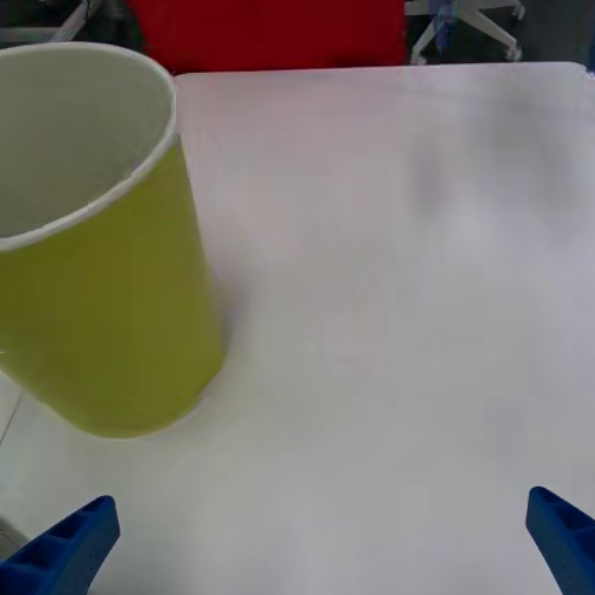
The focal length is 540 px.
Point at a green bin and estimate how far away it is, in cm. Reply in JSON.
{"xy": [105, 285], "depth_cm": 30.3}
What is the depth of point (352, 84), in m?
0.73
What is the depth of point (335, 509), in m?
0.40
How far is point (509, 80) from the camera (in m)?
0.71
